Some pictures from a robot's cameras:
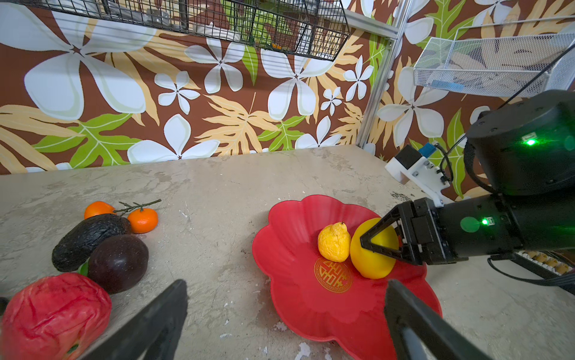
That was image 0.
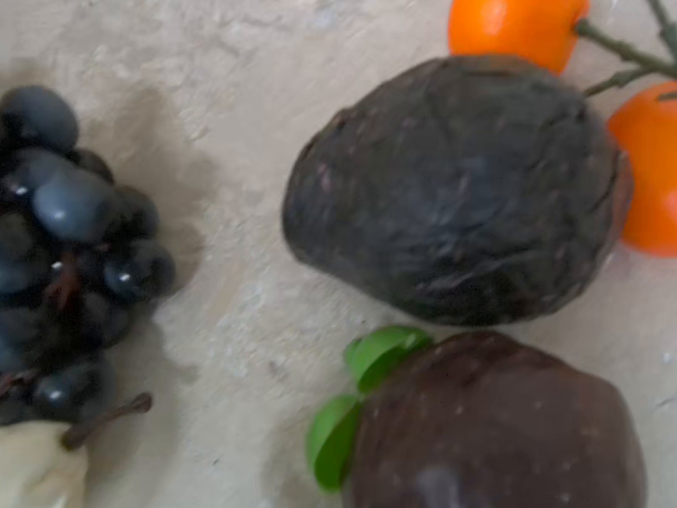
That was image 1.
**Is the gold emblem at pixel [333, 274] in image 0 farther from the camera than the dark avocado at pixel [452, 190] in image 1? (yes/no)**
Yes

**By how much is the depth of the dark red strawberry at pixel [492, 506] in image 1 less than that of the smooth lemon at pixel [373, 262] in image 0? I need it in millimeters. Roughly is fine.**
229

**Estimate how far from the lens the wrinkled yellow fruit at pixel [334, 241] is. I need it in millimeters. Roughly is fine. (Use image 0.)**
319

